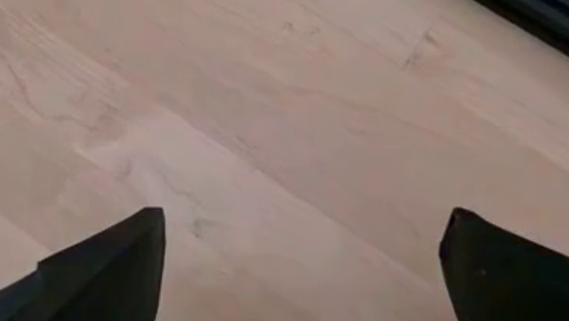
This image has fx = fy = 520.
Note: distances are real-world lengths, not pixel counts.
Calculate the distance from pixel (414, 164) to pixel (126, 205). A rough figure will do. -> 15 centimetres.
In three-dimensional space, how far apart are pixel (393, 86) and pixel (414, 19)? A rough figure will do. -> 4 centimetres.
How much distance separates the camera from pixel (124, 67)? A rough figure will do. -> 28 centimetres.
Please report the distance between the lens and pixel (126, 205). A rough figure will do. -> 26 centimetres.
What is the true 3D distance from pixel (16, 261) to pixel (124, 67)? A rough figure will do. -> 12 centimetres.
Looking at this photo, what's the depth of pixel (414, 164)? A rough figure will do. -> 28 centimetres.
